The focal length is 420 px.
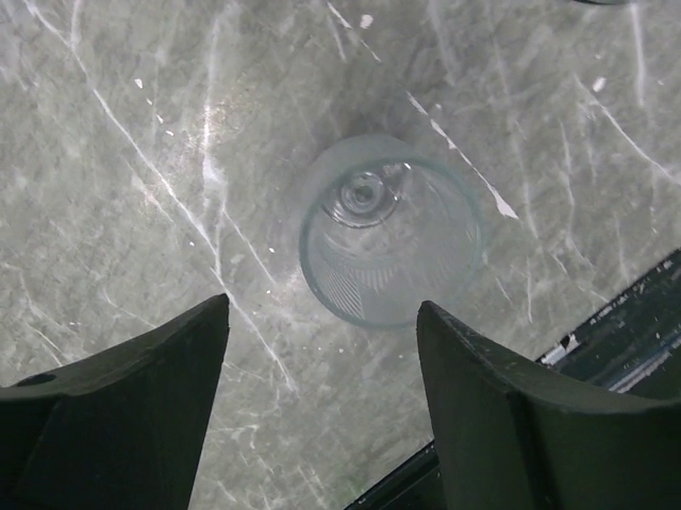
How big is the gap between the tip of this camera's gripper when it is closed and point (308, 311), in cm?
13.8

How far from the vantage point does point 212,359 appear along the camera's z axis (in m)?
0.130

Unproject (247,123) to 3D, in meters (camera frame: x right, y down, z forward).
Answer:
(-0.052, -0.077, 0.238)

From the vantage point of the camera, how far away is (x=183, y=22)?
0.217 m

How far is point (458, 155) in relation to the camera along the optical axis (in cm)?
25.4

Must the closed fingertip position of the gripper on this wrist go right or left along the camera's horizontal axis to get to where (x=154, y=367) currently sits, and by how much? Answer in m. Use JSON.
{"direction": "left", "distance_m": 0.034}

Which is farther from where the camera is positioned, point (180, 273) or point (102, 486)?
point (180, 273)

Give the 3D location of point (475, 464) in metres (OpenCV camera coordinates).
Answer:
(0.028, 0.042, 0.084)

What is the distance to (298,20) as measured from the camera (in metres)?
0.220

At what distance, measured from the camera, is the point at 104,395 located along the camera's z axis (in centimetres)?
7.1

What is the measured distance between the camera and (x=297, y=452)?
1.090 feet

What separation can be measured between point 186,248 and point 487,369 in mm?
220

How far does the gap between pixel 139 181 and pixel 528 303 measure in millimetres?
270

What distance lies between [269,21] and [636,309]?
0.316 meters

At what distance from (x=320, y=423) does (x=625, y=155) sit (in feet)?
0.925

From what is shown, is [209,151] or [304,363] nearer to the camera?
[209,151]

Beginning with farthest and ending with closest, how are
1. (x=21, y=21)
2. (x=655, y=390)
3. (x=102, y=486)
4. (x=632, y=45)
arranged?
(x=655, y=390), (x=632, y=45), (x=21, y=21), (x=102, y=486)

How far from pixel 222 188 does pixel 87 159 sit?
0.078m

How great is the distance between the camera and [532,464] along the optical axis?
61 millimetres

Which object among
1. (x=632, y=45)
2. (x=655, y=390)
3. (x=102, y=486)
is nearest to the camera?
(x=102, y=486)

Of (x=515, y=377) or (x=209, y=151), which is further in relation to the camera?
(x=209, y=151)

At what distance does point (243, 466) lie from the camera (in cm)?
33.4

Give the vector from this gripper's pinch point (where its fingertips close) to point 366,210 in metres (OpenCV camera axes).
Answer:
(0.023, -0.047, 0.113)

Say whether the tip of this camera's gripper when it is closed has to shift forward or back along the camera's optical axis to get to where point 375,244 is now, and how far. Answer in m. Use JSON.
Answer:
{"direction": "forward", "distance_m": 0.122}

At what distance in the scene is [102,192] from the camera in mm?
245

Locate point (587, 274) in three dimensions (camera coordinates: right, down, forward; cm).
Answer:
(17.5, 1.2, 29.1)

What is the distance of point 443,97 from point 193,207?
0.162 metres
